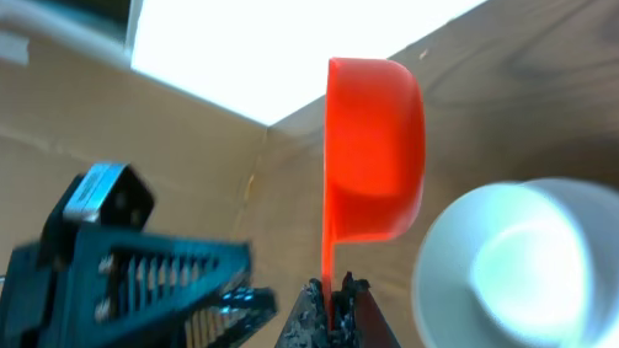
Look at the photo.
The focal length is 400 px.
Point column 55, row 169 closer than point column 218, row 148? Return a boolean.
true

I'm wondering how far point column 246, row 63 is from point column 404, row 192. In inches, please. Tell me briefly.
Estimated: 27.3 inches.

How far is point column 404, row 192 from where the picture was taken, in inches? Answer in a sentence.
That's 3.8 inches.

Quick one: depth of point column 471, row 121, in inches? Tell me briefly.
Looks like 15.9 inches.

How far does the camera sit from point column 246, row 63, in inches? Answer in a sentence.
It's 29.3 inches away.

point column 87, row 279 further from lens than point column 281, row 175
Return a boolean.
false

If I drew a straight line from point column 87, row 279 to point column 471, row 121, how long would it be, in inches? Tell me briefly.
Looks like 14.3 inches.

